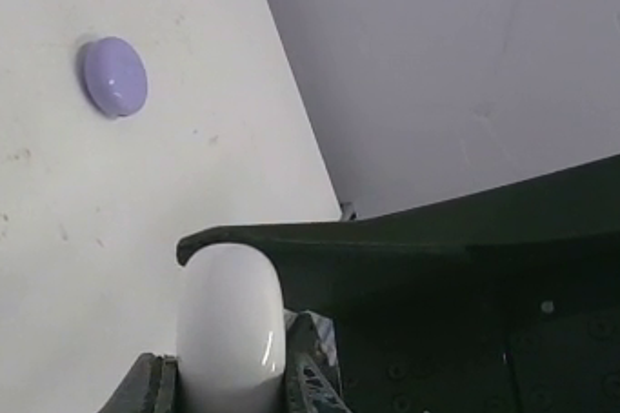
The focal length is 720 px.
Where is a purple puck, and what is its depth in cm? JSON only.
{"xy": [113, 68], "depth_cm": 43.3}
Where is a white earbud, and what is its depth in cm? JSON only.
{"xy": [230, 328], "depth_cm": 12.9}
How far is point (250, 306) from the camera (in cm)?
13.2
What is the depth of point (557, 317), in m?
0.190
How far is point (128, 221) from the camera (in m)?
0.456
